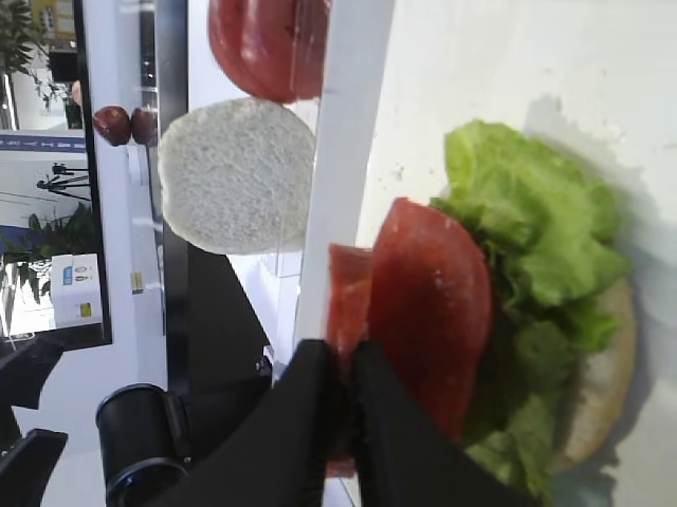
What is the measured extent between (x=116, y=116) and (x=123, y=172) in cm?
33.3

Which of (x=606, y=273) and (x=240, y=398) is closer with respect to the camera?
(x=606, y=273)

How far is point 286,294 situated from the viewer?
0.37 metres

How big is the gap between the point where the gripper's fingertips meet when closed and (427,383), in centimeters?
3.1

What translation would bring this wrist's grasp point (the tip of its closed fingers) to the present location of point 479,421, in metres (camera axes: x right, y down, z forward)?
(0.037, 0.016, 0.017)

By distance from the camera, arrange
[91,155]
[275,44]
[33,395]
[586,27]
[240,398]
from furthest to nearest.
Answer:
[91,155] → [240,398] → [33,395] → [275,44] → [586,27]

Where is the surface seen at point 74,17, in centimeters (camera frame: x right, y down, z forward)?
(-62.7, -51.9, 122.4)

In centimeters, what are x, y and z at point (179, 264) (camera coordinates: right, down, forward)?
(-25.8, 4.3, 82.5)

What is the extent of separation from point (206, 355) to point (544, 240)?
82.9cm

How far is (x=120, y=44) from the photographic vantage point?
4.070 ft

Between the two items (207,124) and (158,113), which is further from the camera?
(158,113)

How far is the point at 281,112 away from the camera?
25.4cm

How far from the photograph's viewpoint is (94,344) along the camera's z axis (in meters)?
1.69

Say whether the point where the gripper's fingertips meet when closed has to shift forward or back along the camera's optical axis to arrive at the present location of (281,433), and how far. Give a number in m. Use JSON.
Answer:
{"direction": "back", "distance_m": 0.040}

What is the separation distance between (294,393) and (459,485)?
3.5cm

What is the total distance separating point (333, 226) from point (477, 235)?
0.12 meters

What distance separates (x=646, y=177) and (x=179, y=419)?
1.357ft

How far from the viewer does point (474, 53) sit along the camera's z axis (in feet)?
0.56

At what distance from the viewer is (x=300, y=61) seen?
0.23 metres

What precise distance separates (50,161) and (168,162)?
12.545 feet

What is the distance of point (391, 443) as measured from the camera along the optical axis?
0.249ft

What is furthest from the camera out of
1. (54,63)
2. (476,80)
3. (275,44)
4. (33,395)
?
(54,63)

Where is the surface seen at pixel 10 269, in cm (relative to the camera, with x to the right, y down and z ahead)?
(-223.7, 21.7, 351.8)

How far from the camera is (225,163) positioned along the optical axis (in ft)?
0.85

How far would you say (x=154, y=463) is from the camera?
40.8 cm

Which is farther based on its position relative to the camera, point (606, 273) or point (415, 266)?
point (415, 266)

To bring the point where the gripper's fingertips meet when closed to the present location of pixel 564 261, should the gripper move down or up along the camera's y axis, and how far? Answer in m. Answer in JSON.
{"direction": "up", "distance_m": 0.028}
